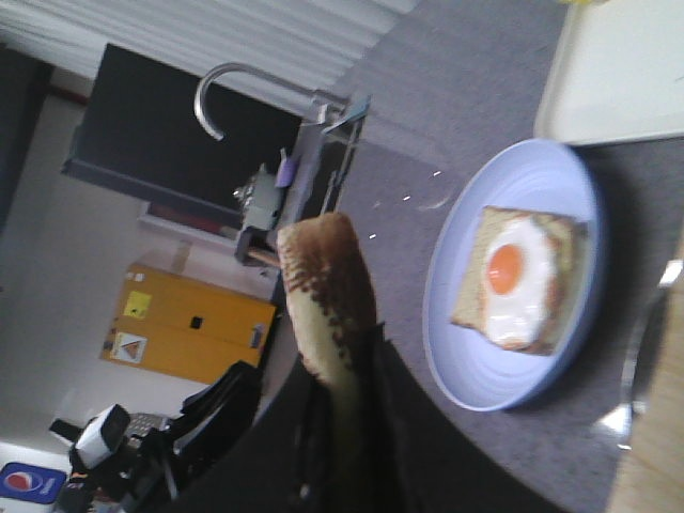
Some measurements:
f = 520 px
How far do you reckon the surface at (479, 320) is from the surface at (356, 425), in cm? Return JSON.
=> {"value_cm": 34.4}
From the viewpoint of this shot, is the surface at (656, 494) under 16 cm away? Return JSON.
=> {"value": false}
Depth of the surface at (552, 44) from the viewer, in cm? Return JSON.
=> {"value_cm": 50.1}
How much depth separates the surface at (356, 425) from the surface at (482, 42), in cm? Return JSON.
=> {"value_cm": 56.3}
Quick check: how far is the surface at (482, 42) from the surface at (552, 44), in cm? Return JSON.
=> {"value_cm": 16.9}
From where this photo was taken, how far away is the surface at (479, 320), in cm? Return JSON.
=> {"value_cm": 41.9}
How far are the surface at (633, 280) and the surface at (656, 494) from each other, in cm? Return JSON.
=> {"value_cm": 12.2}
